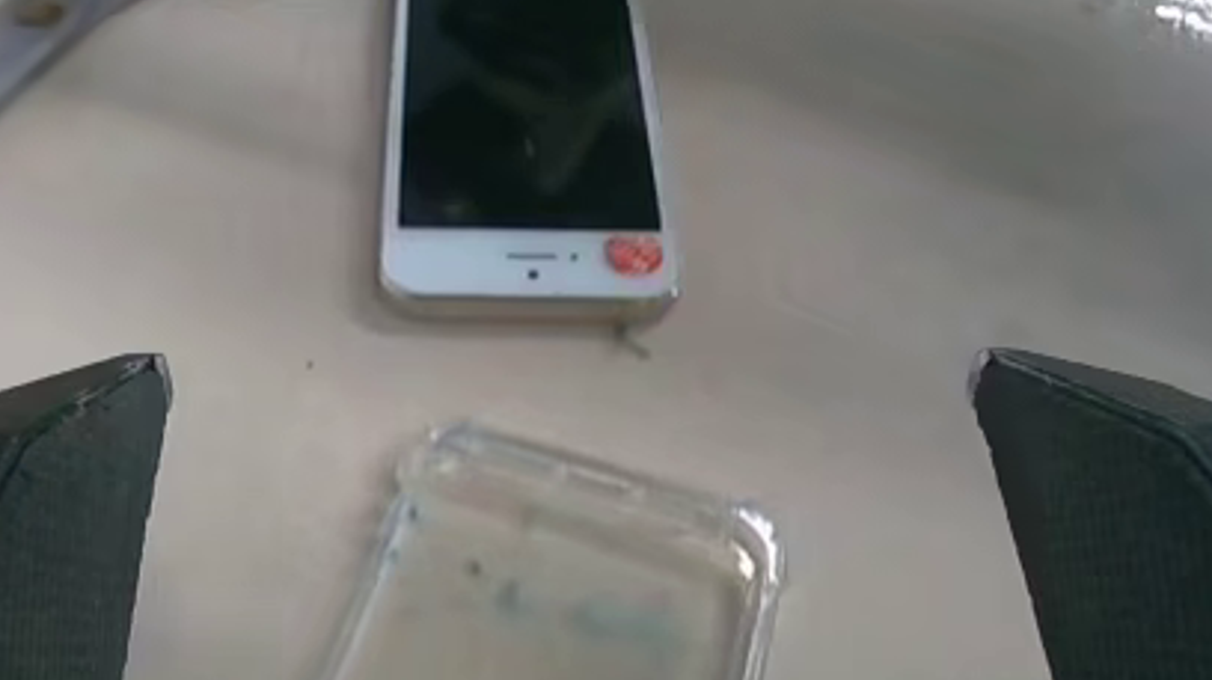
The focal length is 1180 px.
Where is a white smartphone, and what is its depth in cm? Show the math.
Position in the image: (521, 203)
Endpoints: (391, 115), (658, 123)
Span in the image = sqrt((658 - 391)**2 + (123 - 115)**2) = 267 px
Physical span ~ 5.4 cm
Distance = focal length * physical span / span in the image = 1180 * 5.4 / 267 = 23.9 cm
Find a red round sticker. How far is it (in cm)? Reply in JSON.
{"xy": [628, 250], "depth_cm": 21.3}
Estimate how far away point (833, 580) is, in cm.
17.7
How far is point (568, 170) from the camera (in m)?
0.226
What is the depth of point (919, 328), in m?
0.208
